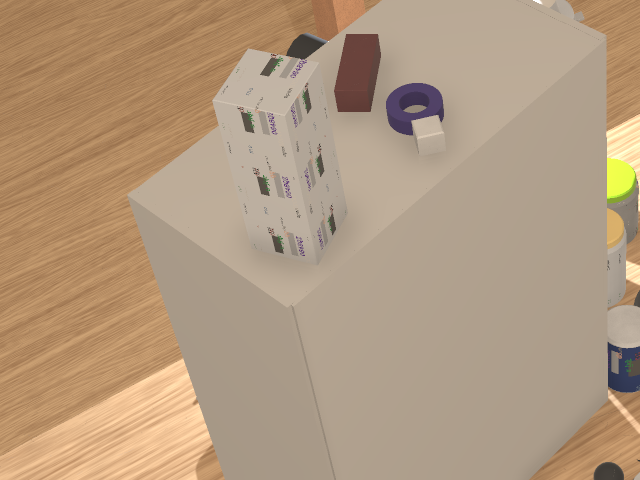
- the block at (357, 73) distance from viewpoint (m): 1.57
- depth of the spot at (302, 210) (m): 1.38
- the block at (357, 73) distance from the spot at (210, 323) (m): 0.31
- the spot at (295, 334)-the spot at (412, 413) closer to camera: spot at (295, 334)
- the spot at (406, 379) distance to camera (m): 1.63
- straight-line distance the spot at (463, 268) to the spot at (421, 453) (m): 0.26
